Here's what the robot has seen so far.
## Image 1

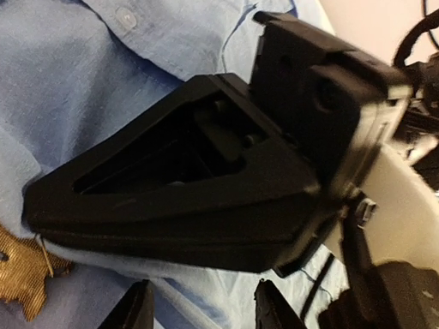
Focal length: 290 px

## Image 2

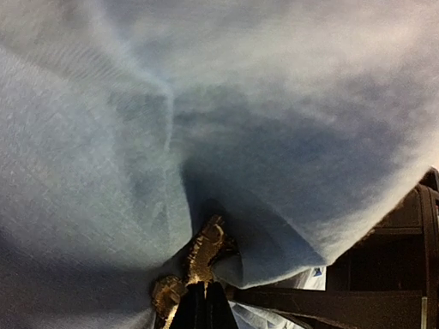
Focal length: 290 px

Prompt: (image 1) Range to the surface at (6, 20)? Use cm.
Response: Depth: 8.2cm.

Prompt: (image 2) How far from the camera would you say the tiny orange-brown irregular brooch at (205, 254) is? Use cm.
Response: I'd say 9.5cm.

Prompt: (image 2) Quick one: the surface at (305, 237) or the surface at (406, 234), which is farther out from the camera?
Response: The surface at (406, 234) is further away.

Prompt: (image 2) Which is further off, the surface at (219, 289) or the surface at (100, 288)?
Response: The surface at (219, 289), it's more distant.

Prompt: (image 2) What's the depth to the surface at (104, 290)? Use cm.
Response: The camera is 6.8cm from the surface at (104, 290).

